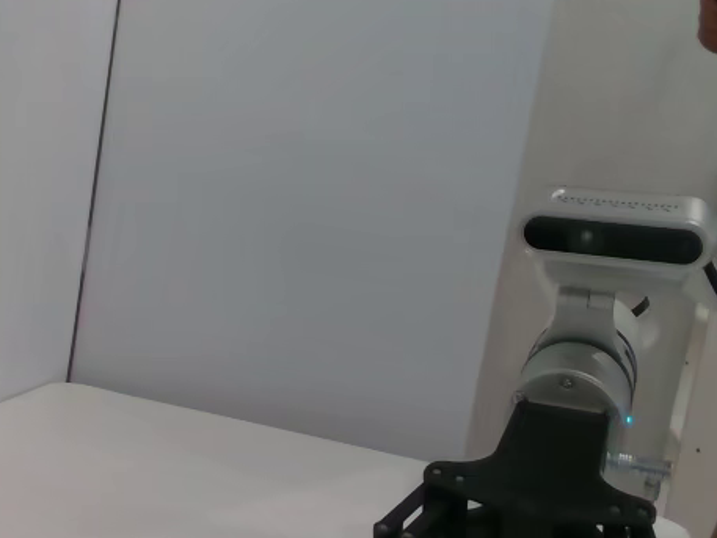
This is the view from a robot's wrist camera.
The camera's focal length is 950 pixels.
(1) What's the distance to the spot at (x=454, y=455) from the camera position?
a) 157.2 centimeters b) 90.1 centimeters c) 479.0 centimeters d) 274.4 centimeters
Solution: b) 90.1 centimeters
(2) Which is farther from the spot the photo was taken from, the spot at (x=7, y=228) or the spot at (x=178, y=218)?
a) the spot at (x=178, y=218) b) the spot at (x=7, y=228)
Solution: a) the spot at (x=178, y=218)
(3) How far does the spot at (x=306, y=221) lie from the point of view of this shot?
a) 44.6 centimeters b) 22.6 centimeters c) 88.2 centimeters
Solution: c) 88.2 centimeters
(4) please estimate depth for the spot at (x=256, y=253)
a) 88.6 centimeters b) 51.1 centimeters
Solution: a) 88.6 centimeters
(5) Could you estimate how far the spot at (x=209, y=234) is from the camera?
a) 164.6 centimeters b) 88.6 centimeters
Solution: b) 88.6 centimeters
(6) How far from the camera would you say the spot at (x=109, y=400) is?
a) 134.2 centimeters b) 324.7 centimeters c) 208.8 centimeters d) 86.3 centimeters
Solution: d) 86.3 centimeters
